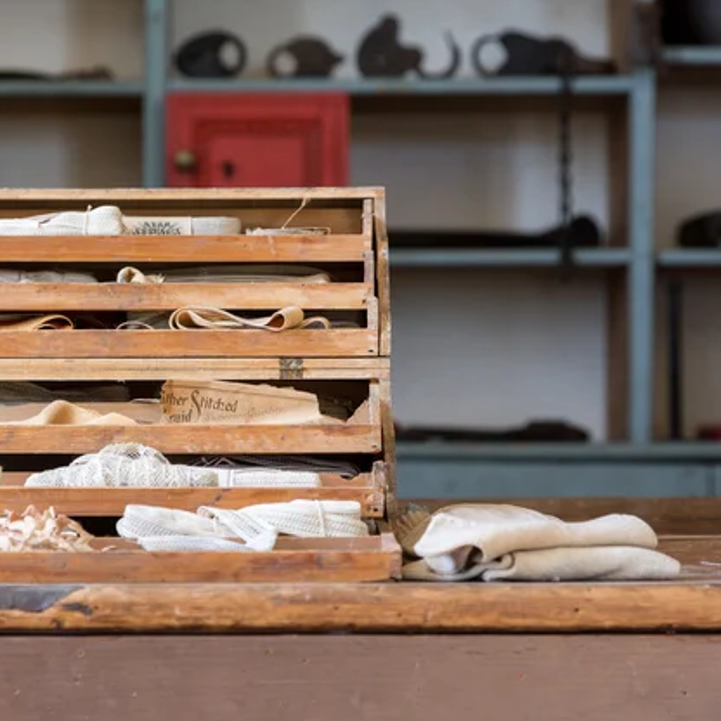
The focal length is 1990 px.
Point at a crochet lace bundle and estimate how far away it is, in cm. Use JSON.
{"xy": [160, 472], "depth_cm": 167.4}
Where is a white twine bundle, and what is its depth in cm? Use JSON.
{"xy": [240, 526], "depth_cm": 161.2}
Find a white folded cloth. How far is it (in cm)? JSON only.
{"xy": [536, 546], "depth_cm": 154.9}
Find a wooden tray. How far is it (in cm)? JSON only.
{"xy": [92, 564], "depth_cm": 152.2}
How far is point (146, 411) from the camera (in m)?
1.815
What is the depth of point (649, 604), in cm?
147.2
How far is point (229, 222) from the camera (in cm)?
186.9
